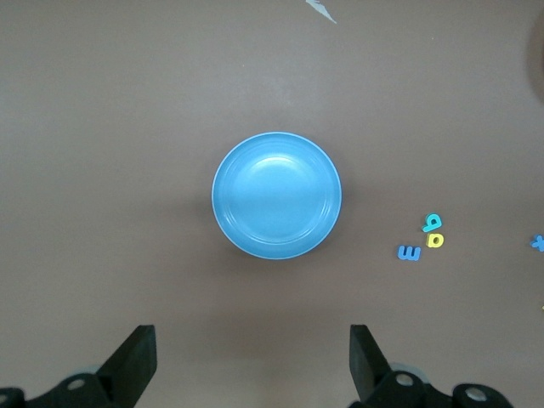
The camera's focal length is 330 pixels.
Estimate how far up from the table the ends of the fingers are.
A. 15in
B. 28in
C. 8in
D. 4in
A
